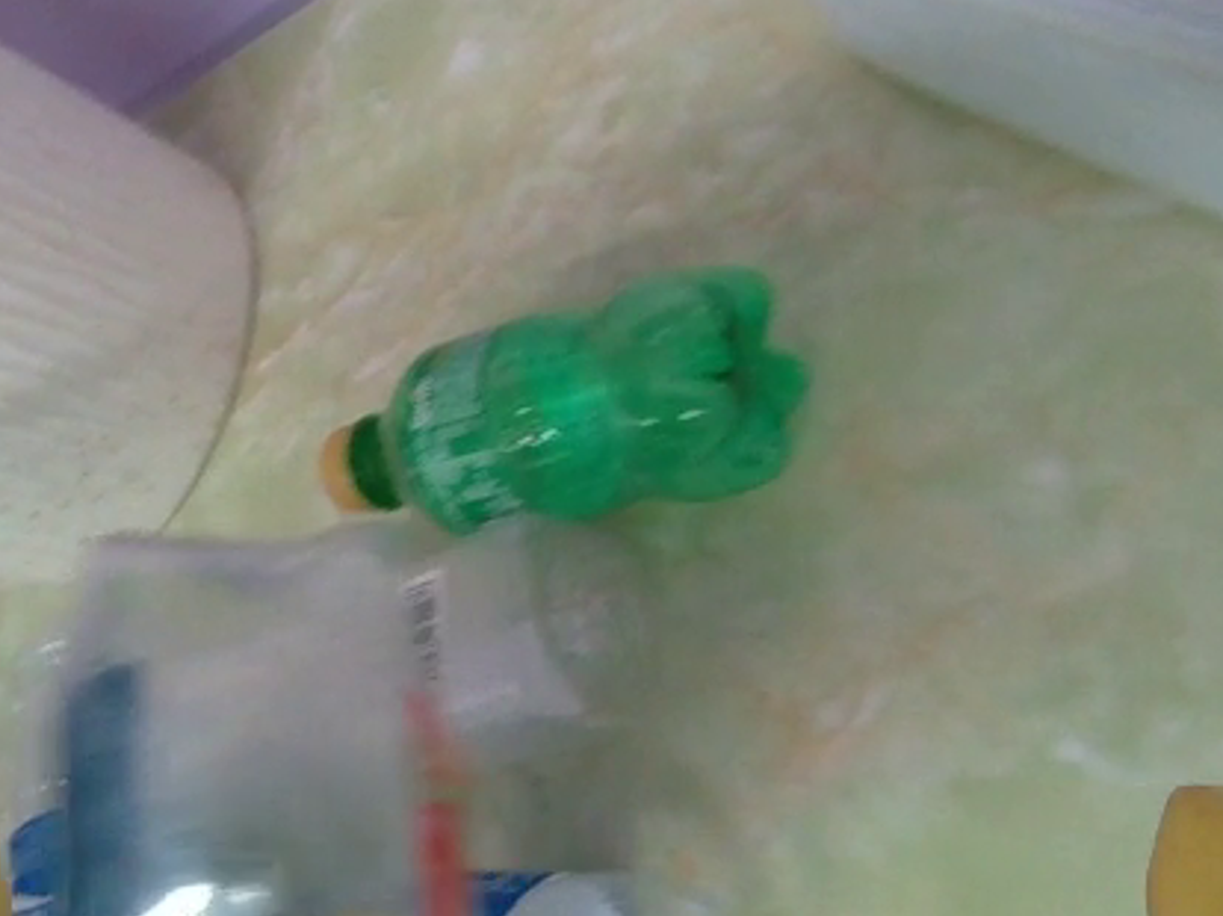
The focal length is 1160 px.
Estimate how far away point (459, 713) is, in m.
0.298
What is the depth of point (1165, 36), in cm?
19.1
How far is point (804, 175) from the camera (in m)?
0.339
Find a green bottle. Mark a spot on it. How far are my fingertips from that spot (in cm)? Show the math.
Where the fingertips would meet: at (573, 860), depth ≈ 9.3 cm
Green bottle: at (657, 394), depth ≈ 28.5 cm
Forward = object depth - fingertip depth = 28.5 - 9.3 = 19.2 cm
Right of the fingertips ≈ 2.4 cm
Down from the fingertips ≈ -4.0 cm
Total distance = √(forward² + right² + down²) = √(19.2² + 2.4² + (-4.0)²) = 19.8 cm
